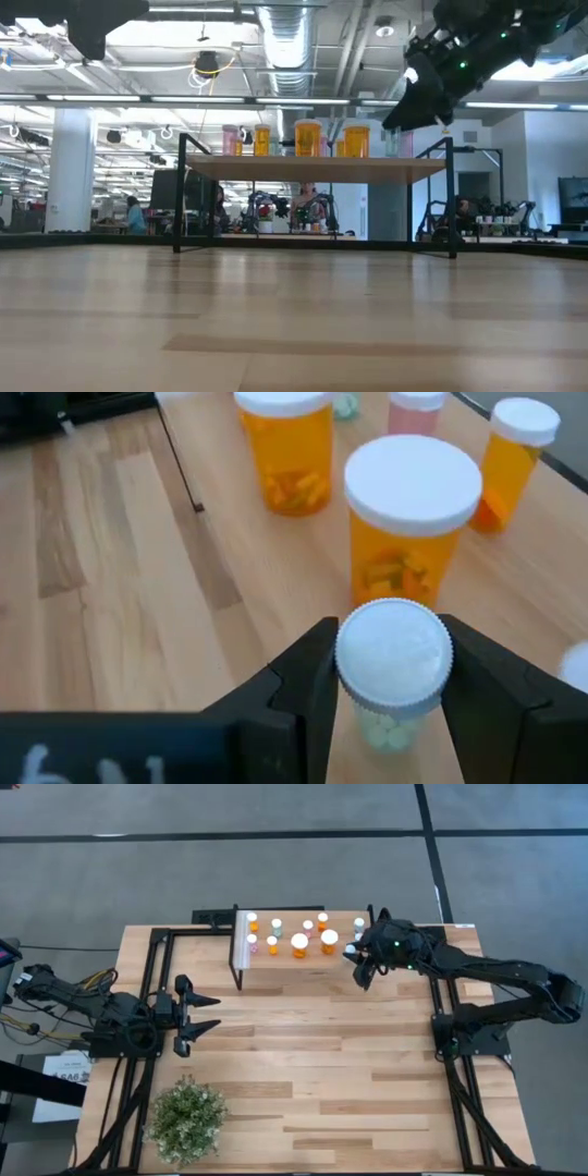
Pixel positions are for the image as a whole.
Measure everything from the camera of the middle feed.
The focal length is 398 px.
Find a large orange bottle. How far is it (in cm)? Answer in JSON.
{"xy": [412, 502], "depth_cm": 12.2}
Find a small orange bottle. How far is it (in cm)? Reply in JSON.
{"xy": [516, 447], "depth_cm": 16.5}
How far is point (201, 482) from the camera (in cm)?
22.6
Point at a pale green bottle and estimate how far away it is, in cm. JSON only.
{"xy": [394, 649], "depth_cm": 9.0}
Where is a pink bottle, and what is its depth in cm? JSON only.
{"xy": [418, 398], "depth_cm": 17.5}
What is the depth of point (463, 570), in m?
0.185
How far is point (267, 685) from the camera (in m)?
0.066
